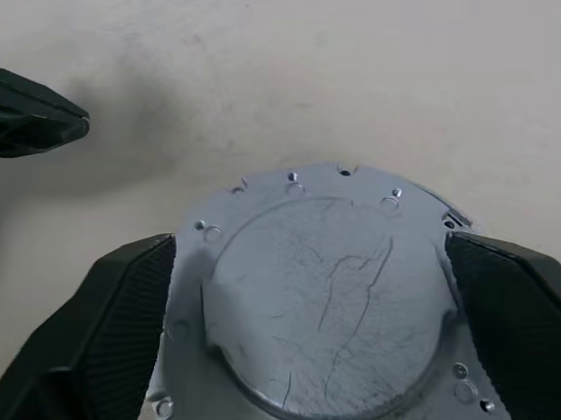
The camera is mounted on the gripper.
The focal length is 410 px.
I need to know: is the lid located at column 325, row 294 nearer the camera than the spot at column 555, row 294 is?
no
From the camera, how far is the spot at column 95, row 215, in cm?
15.3
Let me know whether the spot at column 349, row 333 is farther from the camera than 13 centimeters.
no
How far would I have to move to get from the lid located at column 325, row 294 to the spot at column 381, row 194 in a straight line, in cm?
3.4
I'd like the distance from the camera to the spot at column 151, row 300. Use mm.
84
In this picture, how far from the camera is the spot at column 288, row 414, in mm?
80
